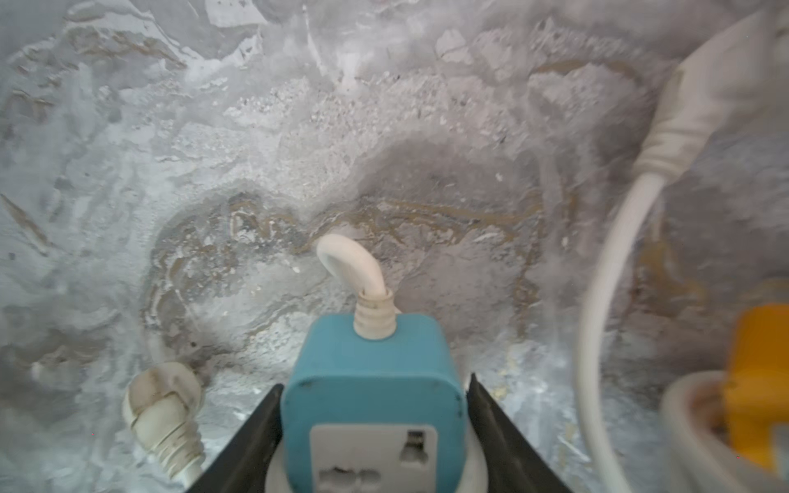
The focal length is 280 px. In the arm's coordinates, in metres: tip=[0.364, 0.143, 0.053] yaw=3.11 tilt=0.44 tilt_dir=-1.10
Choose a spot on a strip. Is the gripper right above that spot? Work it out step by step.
Strip: pixel (371, 375)
Spot straight below the gripper: (380, 400)
Offset right in the image ≈ 0.003 m
Offset up in the image ≈ 0.022 m
Image right, in the arm's axes = (cos(yaw), sin(yaw)) = (cos(3.11), sin(3.11)) = (-1.000, 0.032)
Image up, in the arm's axes = (-sin(yaw), cos(yaw)) = (-0.032, -1.000)
Move = offset right × image right + offset up × image up = 0.003 × (-1.000, 0.032) + 0.022 × (-0.032, -1.000) = (-0.004, -0.022) m
Target = tip + move = (0.364, 0.143) + (-0.004, -0.022) = (0.360, 0.121) m
Distance to move = √((-0.004)² + (-0.022)²) = 0.022 m
Lined up (within 0.02 m)? 0.022 ≥ 0.02, so no
